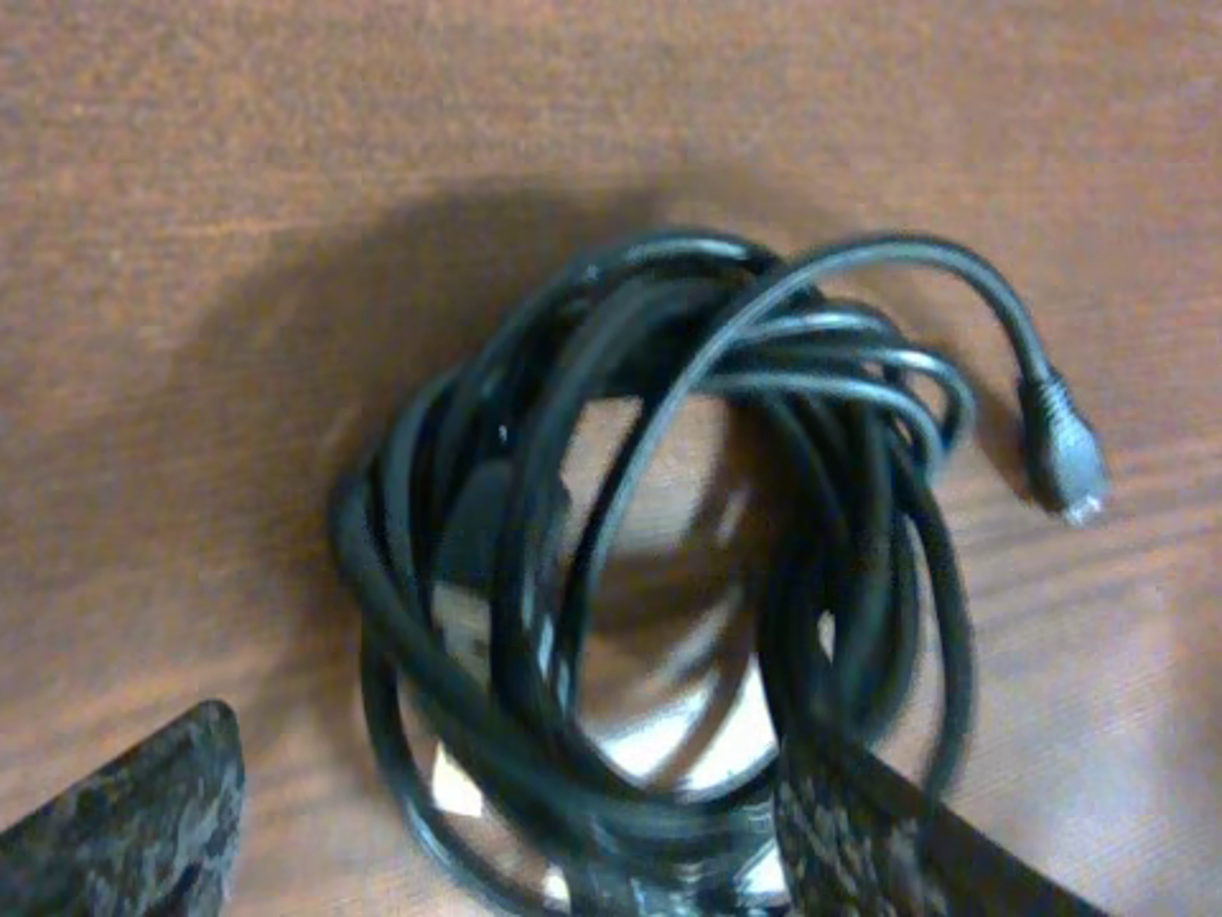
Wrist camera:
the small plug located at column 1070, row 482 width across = 2 cm
